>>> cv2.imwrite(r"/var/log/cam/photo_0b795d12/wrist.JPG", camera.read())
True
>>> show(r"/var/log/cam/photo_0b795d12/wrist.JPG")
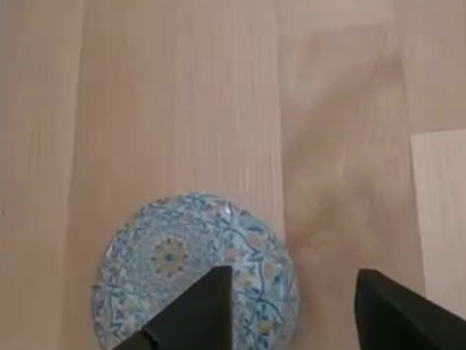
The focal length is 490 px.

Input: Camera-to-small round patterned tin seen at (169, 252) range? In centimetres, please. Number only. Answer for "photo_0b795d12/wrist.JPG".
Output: 14.4
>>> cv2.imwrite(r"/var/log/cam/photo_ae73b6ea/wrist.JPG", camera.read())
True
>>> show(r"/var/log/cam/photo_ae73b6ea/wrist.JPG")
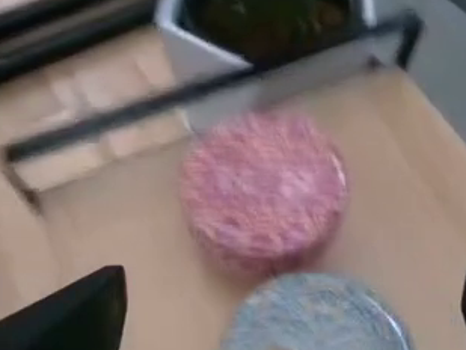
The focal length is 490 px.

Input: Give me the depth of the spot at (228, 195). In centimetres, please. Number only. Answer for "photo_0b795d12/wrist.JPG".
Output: 18.9
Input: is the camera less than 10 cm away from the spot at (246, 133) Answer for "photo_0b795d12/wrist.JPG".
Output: no
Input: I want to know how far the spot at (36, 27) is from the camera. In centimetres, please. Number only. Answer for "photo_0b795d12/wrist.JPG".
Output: 24.2
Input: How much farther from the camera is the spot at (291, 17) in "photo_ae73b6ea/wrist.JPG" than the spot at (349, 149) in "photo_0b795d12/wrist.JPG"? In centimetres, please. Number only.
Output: 11.0
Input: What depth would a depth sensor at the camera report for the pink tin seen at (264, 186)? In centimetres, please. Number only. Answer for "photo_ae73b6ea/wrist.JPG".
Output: 17.3
